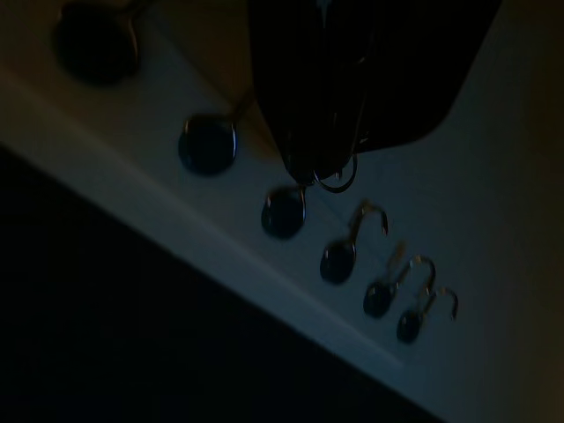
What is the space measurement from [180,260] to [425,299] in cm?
16.2

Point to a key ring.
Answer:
[336, 181]

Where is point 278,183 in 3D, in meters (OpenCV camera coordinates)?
(-0.002, -0.014, 0.142)

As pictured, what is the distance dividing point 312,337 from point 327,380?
0.03m

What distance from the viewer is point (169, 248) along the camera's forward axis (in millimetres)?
122

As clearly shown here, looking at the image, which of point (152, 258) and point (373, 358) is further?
point (373, 358)

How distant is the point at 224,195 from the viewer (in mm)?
129

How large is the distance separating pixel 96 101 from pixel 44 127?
1.5 cm

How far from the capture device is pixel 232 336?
0.14 m

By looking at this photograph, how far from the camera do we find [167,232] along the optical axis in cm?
12.0

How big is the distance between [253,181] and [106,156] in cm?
5.2

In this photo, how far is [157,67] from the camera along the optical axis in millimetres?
108

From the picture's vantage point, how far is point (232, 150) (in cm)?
12.7

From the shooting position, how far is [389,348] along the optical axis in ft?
0.67

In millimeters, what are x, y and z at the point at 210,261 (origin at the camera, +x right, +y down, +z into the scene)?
(-27, 16, 131)

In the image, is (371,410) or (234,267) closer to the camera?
(234,267)

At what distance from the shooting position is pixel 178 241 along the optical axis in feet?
0.40

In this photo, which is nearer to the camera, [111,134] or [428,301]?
[111,134]
